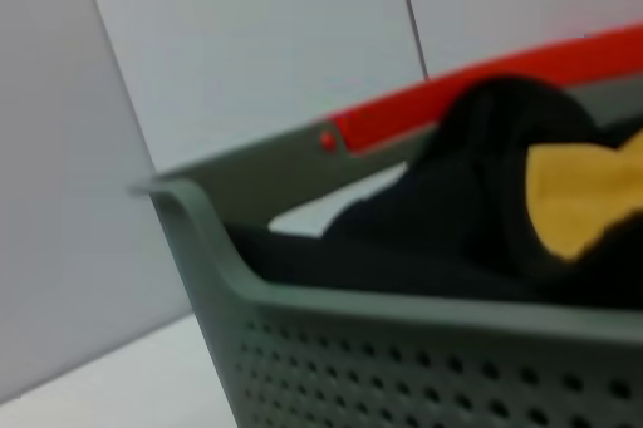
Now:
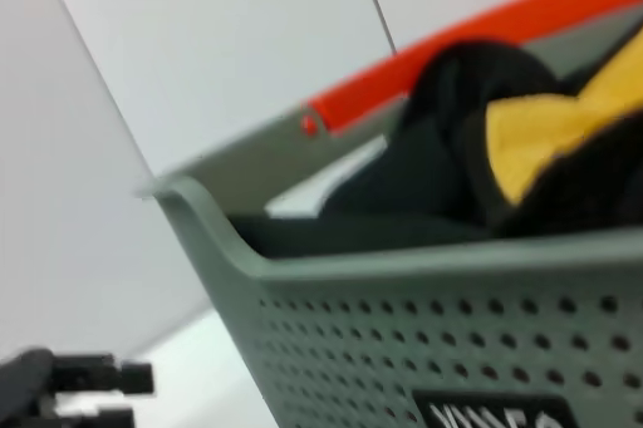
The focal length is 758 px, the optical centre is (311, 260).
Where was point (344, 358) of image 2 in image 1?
[336, 401]
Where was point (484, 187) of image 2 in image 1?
[518, 233]
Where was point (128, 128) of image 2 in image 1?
[135, 120]
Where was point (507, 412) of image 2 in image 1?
out of view
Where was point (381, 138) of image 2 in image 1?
[402, 165]
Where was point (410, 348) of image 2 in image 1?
[415, 404]
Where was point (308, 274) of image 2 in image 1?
[311, 303]
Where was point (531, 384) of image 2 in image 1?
out of view
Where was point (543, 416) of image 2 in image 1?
out of view
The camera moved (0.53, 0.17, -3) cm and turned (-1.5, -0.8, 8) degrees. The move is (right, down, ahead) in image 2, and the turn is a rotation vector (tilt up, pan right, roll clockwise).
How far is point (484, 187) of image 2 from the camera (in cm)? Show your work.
Same point in image 1: (518, 233)
Lens distortion: small
Corrected for the turn = (518, 233) rotated by (1.5, 0.8, -8) degrees = (523, 184)
Parallax in x = 523 − 484 = 39 px
Pixels from centre = 523 − 311 = 212 px
Depth = (focal length × move right − pixels from centre × move ahead) / parallax = (758 × 0.53 − 212 × (-3)) / 39 = (401.74 − (-636)) / 39 = 1037.74 / 39 = 26.6 cm
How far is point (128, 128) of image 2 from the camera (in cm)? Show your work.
Same point in image 1: (135, 120)
Lens distortion: small
Corrected for the turn = (135, 120) rotated by (1.5, 0.8, -8) degrees = (126, 125)
Parallax in y = 125 − 128 = -3 px, too small to triangulate
Estimated depth ≈ 85.7 cm
